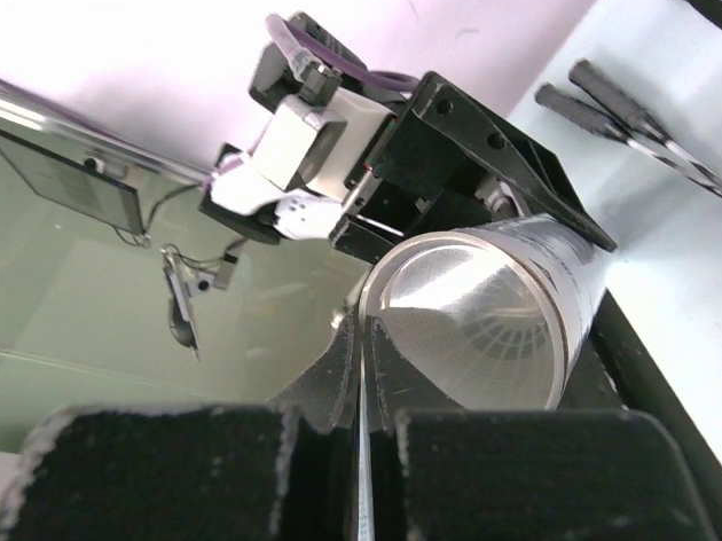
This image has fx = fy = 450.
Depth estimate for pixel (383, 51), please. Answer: Around 68.3 centimetres.
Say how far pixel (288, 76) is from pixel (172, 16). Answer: roughly 48.7 centimetres
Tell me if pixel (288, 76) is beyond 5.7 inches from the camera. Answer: Yep
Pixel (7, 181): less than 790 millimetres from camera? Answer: Nope
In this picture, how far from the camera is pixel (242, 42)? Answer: 66.5 centimetres, roughly.
